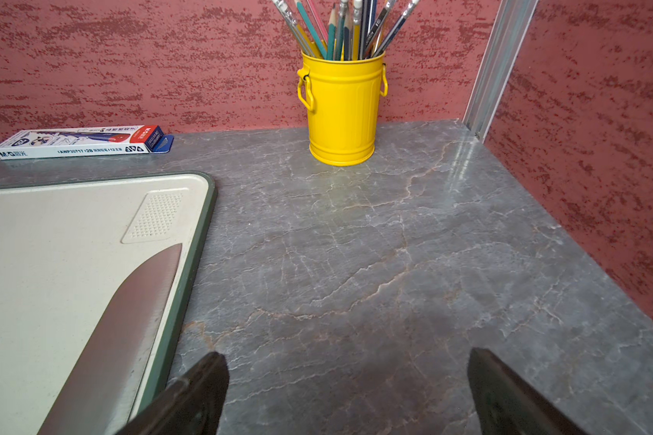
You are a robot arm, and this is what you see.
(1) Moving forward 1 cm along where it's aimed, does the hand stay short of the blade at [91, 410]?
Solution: Yes
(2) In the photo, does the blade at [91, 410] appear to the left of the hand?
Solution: Yes
